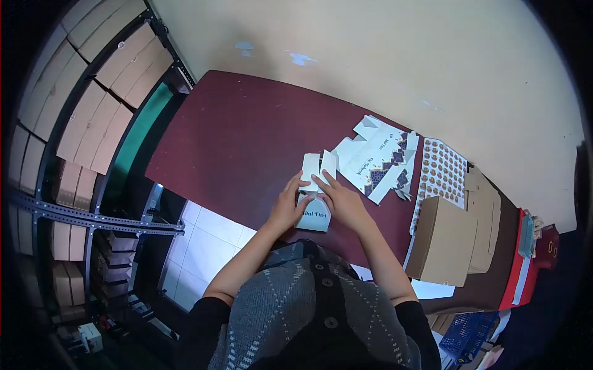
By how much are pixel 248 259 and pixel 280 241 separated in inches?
9.44

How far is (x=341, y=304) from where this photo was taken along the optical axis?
241 mm

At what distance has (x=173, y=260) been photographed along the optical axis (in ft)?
4.186

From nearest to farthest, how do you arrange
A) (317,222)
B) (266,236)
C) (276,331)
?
(276,331) → (266,236) → (317,222)

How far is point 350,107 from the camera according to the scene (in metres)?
0.764

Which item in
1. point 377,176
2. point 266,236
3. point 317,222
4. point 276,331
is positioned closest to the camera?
point 276,331

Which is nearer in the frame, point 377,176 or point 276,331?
point 276,331

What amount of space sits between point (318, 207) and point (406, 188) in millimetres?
427

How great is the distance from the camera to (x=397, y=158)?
28.02 inches

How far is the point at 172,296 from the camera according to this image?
120.0 centimetres

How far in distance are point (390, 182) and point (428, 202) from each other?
0.579ft

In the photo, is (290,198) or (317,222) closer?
(290,198)

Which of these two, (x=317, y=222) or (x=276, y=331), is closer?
(x=276, y=331)

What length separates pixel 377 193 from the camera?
2.194 feet

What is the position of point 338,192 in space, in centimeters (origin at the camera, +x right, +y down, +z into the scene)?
(8.9, 1.0, 43.8)

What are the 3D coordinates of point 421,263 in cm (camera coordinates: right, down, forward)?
(40.3, 25.1, 49.9)

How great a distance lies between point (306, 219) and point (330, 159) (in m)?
0.194

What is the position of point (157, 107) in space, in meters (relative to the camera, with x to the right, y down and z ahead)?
(-1.017, -0.575, 0.977)

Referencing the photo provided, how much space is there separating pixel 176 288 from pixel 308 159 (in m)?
1.614

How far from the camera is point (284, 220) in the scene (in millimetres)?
432

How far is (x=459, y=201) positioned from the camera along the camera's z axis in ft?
2.165

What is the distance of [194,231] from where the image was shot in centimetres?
138.1

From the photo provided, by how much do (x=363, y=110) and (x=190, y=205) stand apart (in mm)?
1505
